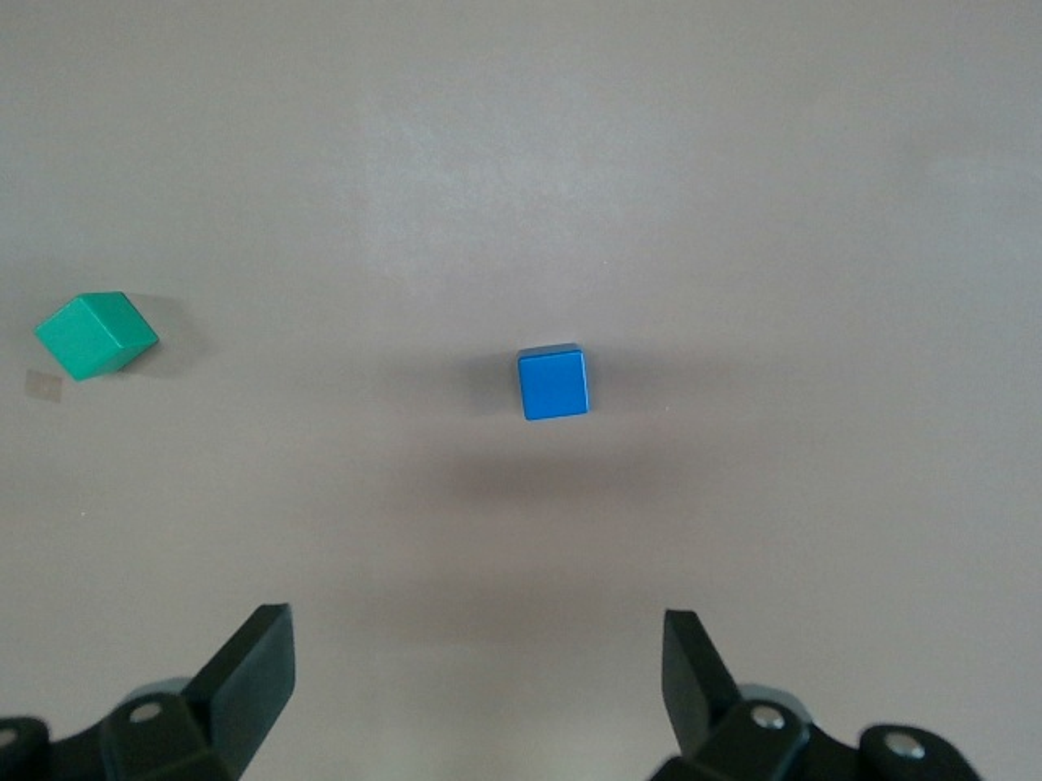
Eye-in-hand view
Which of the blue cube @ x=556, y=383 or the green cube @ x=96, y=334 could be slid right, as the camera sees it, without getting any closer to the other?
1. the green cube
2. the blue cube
2
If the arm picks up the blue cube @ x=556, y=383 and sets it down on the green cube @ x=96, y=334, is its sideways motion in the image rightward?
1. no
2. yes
1
